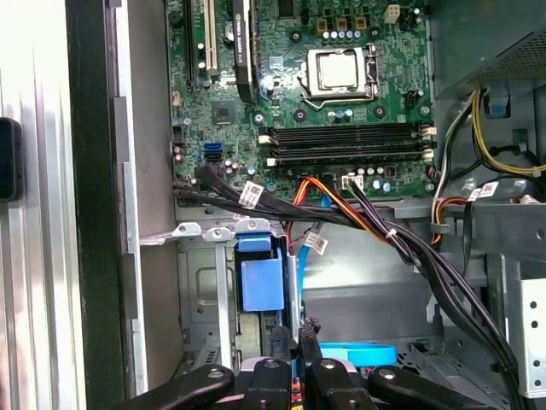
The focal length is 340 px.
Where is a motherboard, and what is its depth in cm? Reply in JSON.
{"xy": [293, 90], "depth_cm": 31.8}
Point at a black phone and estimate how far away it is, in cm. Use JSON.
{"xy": [10, 128], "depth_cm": 31.6}
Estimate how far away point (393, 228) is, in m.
0.267
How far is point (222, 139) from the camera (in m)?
0.315
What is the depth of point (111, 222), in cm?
15.7
